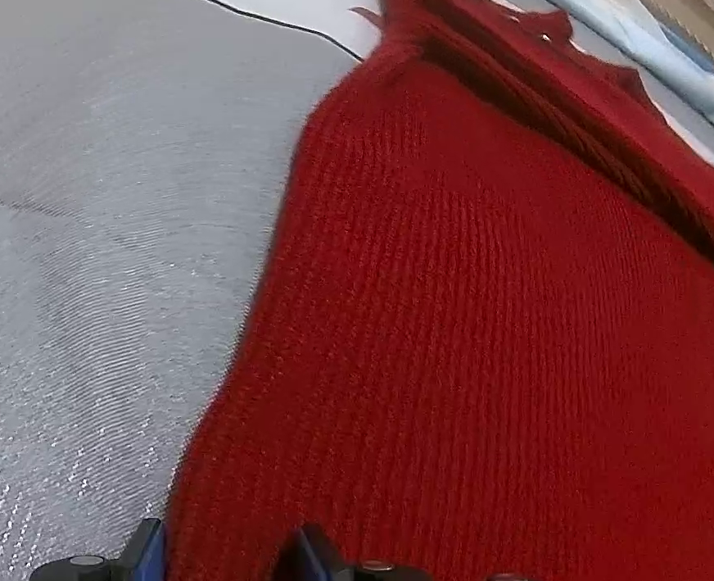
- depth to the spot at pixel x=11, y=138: 207 mm
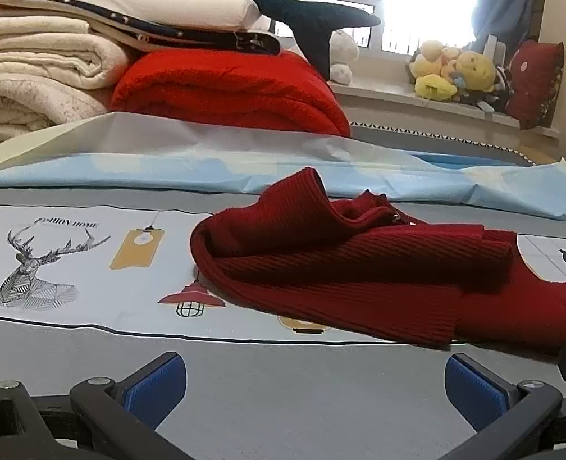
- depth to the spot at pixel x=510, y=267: 495 mm
